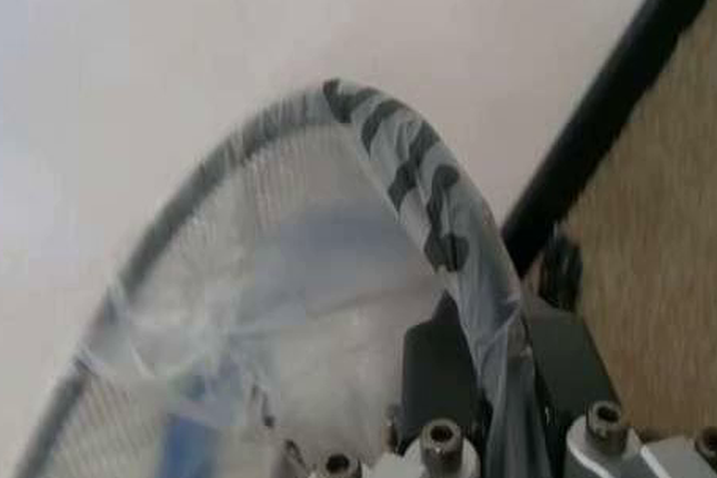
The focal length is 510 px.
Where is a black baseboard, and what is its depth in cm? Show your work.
Position in the image: (650, 35)
Edges: (600, 72), (639, 97)
Size in the image = sqrt((639 - 600)^2 + (97 - 72)^2) = 46 px
Real size ≈ 4.0 cm
Depth = focal length * real size / size in the image = 510 * 4.0 / 46 = 44.3 cm
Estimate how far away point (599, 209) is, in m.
0.437
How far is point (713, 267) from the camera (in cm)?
36.0
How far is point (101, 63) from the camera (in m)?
0.297
